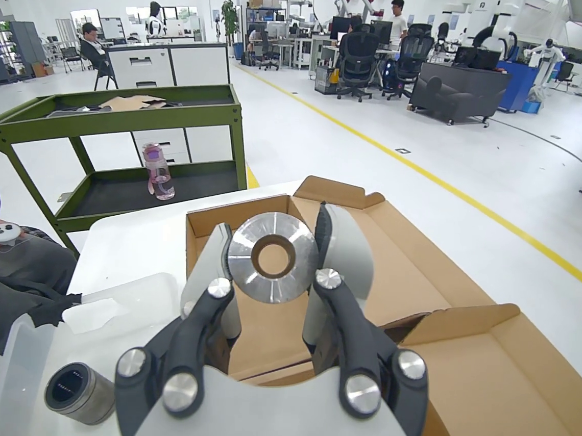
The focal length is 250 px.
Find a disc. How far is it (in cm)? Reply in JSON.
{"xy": [240, 256], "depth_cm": 10.9}
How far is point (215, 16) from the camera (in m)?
5.36
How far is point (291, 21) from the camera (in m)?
5.10
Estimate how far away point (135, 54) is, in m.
1.51
